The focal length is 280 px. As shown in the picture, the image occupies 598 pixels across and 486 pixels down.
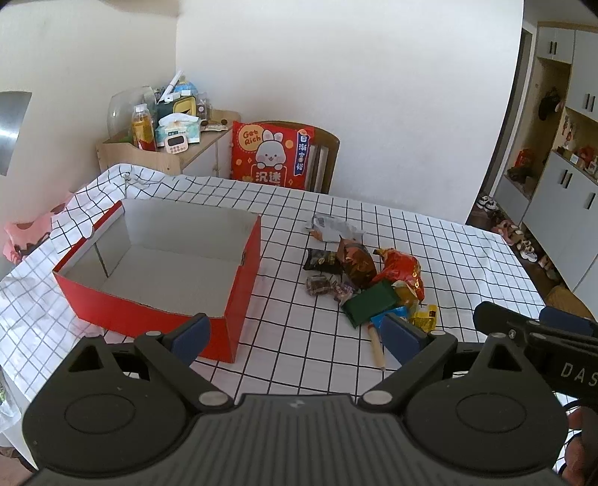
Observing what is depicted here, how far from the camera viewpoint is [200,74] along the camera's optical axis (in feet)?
3.606

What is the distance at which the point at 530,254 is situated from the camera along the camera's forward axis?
187.4cm

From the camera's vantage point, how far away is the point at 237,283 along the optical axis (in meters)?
0.341

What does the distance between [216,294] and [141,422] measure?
411 millimetres

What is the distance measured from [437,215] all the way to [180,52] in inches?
62.86

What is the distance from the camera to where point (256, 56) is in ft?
3.398

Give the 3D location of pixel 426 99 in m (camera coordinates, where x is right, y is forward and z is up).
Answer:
(0.599, 1.052, 0.690)

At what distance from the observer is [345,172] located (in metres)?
1.340

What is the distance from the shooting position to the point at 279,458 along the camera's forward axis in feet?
0.138

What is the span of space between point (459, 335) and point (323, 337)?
24.6 centimetres

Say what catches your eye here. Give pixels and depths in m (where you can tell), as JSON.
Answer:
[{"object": "cluttered side cabinet", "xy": [140, 157], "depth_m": 0.731}, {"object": "empty red box", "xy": [157, 269], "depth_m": 0.471}, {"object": "wooden stick", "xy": [376, 348]}, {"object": "red rabbit cushion", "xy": [271, 155], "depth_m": 1.163}]

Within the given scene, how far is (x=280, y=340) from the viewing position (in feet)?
1.297

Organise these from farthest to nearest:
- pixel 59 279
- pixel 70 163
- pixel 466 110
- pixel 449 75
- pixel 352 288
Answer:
pixel 466 110, pixel 449 75, pixel 70 163, pixel 352 288, pixel 59 279

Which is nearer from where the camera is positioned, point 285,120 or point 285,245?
point 285,245

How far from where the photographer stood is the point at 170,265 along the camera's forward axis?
482 mm

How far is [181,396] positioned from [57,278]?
391 millimetres

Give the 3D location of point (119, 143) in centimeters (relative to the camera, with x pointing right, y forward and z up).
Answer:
(-56.0, 70.8, 33.3)

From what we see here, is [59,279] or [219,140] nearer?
[59,279]
